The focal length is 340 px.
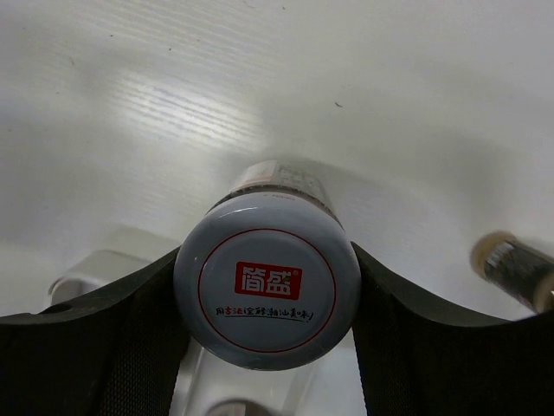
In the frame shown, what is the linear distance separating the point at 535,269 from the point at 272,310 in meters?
0.191

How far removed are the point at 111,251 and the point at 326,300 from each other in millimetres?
202

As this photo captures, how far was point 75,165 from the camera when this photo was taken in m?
0.234

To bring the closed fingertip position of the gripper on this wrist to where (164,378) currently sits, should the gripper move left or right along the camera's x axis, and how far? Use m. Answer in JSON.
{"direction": "left", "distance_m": 0.031}

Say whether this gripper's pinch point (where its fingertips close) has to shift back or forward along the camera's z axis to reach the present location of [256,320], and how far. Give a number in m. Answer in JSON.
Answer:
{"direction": "back", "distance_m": 0.043}

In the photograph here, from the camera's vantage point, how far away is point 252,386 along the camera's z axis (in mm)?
275

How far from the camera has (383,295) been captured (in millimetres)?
88

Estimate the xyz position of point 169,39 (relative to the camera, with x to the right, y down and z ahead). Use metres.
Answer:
(-0.075, -0.108, 0.218)

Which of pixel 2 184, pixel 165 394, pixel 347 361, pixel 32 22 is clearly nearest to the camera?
pixel 165 394

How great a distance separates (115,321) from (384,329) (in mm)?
63

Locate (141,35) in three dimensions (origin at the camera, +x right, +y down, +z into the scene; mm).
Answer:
(-92, -110, 217)

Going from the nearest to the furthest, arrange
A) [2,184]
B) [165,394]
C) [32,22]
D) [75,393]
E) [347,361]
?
[75,393] → [165,394] → [32,22] → [2,184] → [347,361]

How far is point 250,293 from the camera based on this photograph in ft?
0.341

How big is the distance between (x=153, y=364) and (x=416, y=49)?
0.774ft

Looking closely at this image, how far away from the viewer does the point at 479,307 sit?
273mm

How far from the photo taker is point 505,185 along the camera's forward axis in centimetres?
25.1

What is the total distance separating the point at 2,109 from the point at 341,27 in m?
0.231

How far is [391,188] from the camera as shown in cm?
24.8

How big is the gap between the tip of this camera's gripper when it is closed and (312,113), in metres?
0.120

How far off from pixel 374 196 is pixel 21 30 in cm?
25.7

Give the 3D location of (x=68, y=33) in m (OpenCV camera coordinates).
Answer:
(-0.138, -0.110, 0.215)

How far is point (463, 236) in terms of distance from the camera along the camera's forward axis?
258 mm

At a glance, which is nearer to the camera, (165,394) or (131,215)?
(165,394)

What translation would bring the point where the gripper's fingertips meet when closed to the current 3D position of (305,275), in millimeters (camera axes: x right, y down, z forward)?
(12, 2, -47)

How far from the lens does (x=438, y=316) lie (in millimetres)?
69

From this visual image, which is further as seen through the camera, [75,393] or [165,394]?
[165,394]
